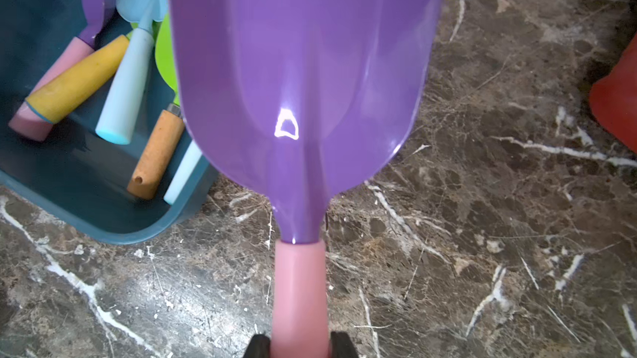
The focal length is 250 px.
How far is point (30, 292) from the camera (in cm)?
25.4
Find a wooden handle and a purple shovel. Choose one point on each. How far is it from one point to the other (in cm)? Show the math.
Wooden handle: at (169, 127), depth ≈ 23.2 cm
Purple shovel: at (25, 123), depth ≈ 22.6 cm
Offset across the image ≈ 12.8 cm
Depth offset = 23.2 − 22.6 = 0.6 cm
Total distance = √(offset across the image² + depth offset²) = √(12.8² + 0.6²) = 12.8 cm
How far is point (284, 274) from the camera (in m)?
0.08
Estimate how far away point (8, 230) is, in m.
0.26
